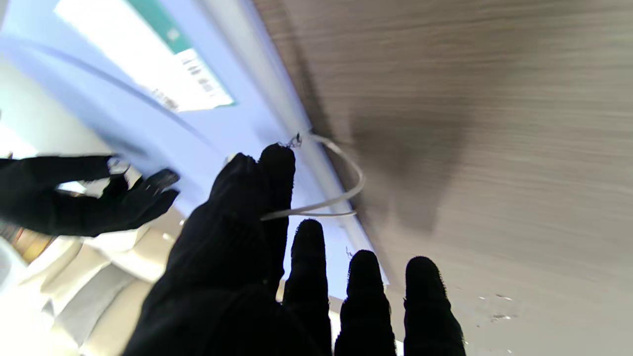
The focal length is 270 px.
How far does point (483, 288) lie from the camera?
20.4cm

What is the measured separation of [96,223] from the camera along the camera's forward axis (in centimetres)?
25.7

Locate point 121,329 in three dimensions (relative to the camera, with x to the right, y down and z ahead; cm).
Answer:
(-45.2, 35.8, 65.4)

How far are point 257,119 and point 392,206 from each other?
0.340 ft

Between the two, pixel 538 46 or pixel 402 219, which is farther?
pixel 402 219

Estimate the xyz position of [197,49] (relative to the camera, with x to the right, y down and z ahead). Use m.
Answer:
(-0.055, -0.067, 0.135)

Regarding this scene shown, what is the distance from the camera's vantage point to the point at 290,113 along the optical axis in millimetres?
146

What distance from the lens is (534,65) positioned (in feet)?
0.28

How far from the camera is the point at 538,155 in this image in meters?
0.11

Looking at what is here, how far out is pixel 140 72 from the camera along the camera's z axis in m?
0.17

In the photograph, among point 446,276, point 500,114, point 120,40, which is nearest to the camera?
point 500,114

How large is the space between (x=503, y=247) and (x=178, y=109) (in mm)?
227

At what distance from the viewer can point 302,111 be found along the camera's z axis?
14.9 centimetres

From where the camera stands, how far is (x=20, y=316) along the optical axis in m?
0.79

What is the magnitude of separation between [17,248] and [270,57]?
2.85 meters

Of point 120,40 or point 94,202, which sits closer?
point 120,40

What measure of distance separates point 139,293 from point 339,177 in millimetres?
766

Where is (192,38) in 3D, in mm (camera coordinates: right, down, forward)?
(-56, -71, 131)

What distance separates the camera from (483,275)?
0.628ft

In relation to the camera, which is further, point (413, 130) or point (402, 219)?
point (402, 219)

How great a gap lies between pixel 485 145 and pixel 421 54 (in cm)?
5.0

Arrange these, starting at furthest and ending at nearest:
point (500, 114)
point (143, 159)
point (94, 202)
point (143, 159), point (94, 202), point (500, 114)

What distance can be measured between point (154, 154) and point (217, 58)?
187 mm
